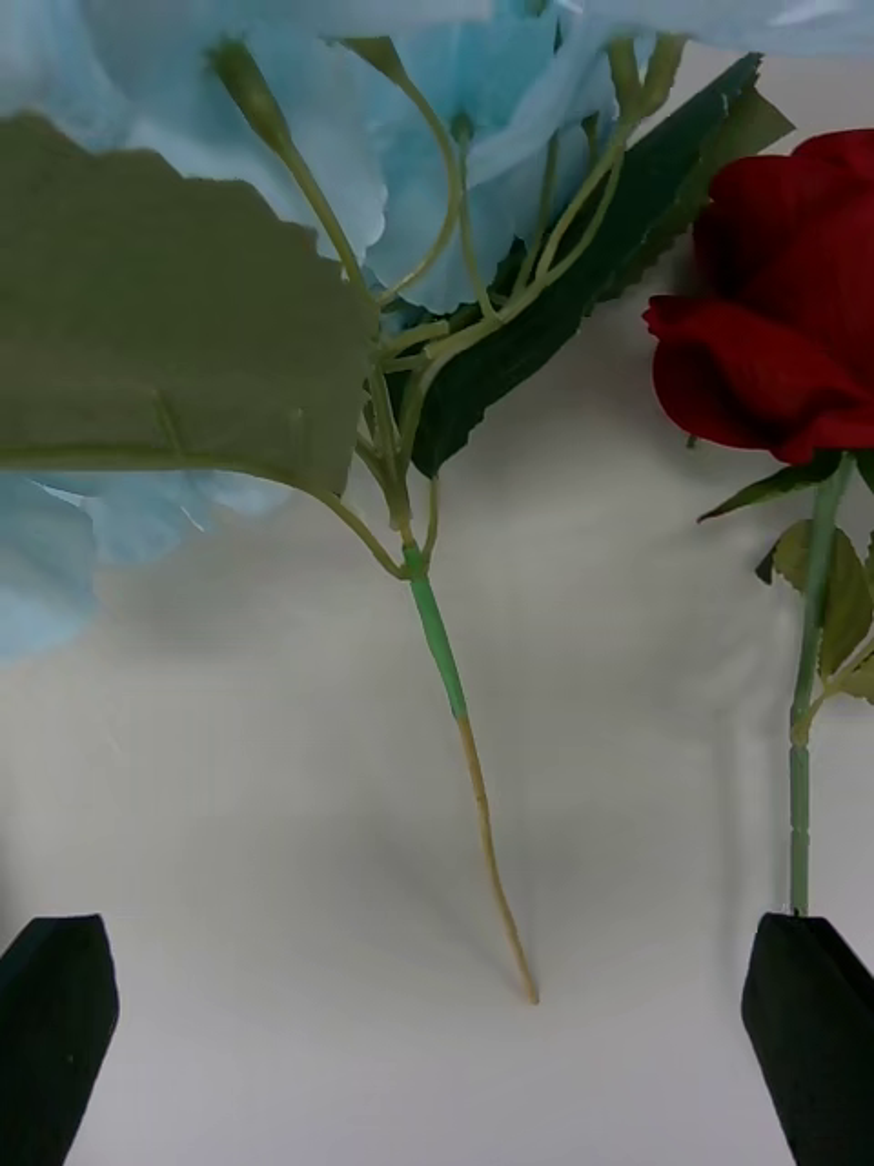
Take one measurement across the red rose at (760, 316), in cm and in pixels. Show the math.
Actual span ≈ 5.8 cm
Edges: (760, 157), (760, 447)
Apparent span = 447 − 157 = 290 px
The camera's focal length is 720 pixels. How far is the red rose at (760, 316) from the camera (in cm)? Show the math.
Depth = focal length × actual span / apparent span = 720 × 5.8 / 290 = 14.4 cm
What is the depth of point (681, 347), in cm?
16.8
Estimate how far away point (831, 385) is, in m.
0.136
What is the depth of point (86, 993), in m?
0.095
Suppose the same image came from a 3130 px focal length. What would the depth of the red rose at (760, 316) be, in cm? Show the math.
Depth = focal length × actual span / apparent span = 3130 × 5.8 / 290 = 62.6 cm
